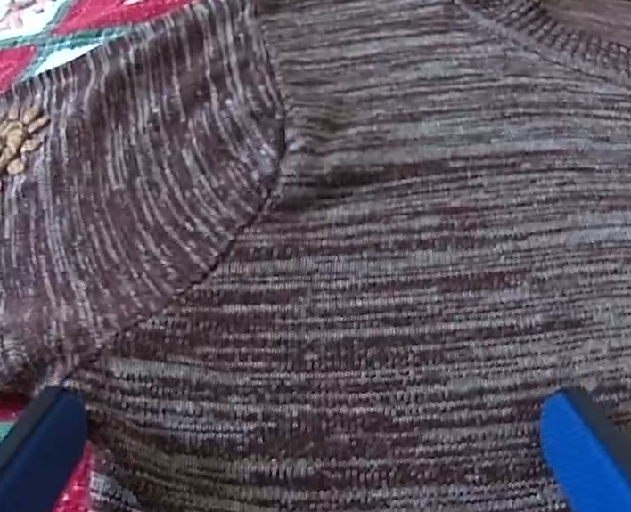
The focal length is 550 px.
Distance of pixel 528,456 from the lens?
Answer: 10.5 centimeters
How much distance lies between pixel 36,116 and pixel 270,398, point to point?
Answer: 16.0 centimeters
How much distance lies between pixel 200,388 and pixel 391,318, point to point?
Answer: 4.7 centimeters
